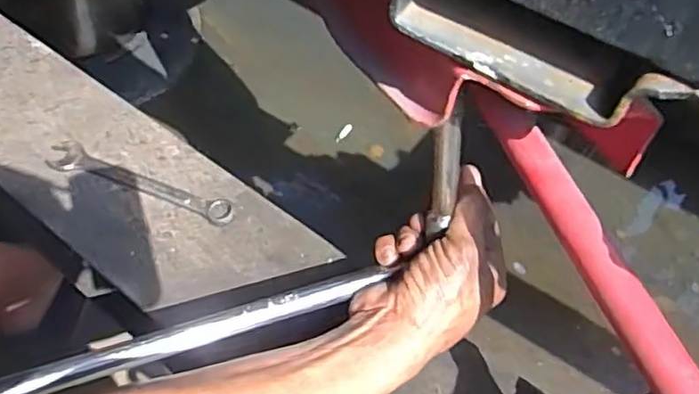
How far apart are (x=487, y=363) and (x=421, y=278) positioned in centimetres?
9.9

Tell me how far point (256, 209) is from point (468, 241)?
0.626 ft

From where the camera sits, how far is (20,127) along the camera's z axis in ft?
1.83

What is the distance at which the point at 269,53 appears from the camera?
1.18 meters

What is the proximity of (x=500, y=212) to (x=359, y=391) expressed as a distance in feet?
2.31

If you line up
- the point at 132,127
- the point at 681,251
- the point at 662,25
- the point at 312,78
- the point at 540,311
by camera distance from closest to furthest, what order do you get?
1. the point at 662,25
2. the point at 132,127
3. the point at 540,311
4. the point at 681,251
5. the point at 312,78

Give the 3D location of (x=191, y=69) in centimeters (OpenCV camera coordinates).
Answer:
(-28.2, -22.7, 115.7)

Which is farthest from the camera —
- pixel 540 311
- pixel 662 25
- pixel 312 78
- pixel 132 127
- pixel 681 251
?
pixel 312 78

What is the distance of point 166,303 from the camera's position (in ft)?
1.52

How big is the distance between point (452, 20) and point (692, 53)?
0.11 metres

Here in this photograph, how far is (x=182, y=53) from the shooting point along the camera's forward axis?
1.17 metres

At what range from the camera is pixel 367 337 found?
1.231ft

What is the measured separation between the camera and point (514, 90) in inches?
11.82

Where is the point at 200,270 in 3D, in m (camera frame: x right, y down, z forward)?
(-0.111, 0.055, 0.482)

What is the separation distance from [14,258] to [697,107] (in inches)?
39.72

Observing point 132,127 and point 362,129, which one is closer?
point 132,127

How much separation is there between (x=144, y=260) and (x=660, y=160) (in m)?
0.92

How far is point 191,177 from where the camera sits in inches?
21.15

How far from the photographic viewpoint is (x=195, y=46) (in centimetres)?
118.8

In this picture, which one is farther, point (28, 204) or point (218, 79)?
point (218, 79)

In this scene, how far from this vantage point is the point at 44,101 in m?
0.58

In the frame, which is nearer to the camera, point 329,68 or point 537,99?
point 537,99

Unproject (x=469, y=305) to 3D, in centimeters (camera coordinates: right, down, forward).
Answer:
(7.2, 6.5, 39.3)
